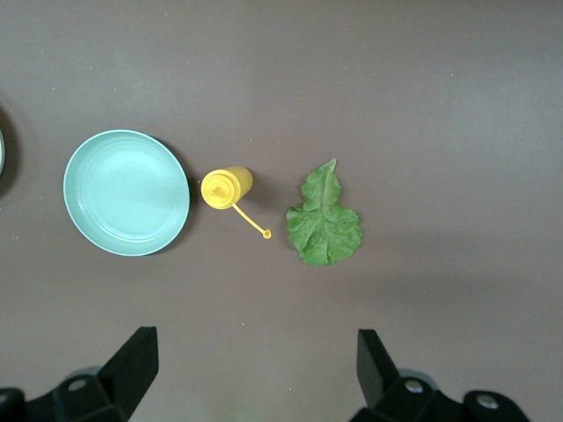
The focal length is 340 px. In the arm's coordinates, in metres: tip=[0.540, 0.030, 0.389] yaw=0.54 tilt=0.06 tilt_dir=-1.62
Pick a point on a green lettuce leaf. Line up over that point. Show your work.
Green lettuce leaf: pixel (325, 230)
Where the gripper would land: (282, 209)
Gap right in the image ~ 0.069 m
Gap up in the image ~ -0.033 m
Image right, in the arm's axes = (cos(yaw), sin(yaw)) = (cos(0.54), sin(0.54)) = (0.858, 0.514)
Image up, in the arm's axes = (-sin(yaw), cos(yaw)) = (-0.514, 0.858)
Move = gap right * image right + gap up * image up = 0.069 * (0.858, 0.514) + (-0.033) * (-0.514, 0.858) = (0.076, 0.007) m
Target = tip + move = (0.540, 0.030) + (0.076, 0.007) = (0.616, 0.037) m
Length of the move = sqrt(0.076**2 + 0.007**2) = 0.076 m
Lined up already (within 0.02 m)? 0.076 >= 0.02, so no
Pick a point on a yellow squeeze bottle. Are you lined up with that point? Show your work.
Yellow squeeze bottle: pixel (225, 185)
Where the gripper would land: (282, 209)
Gap right in the image ~ -0.061 m
Gap up in the image ~ 0.054 m
Image right, in the arm's axes = (cos(yaw), sin(yaw)) = (cos(0.54), sin(0.54)) = (0.858, 0.514)
Image up, in the arm's axes = (-sin(yaw), cos(yaw)) = (-0.514, 0.858)
Move = gap right * image right + gap up * image up = -0.061 * (0.858, 0.514) + 0.054 * (-0.514, 0.858) = (-0.080, 0.015) m
Target = tip + move = (0.540, 0.030) + (-0.080, 0.015) = (0.460, 0.045) m
Length of the move = sqrt((-0.080)**2 + 0.015**2) = 0.081 m
Lined up (within 0.02 m)? 0.081 >= 0.02, so no
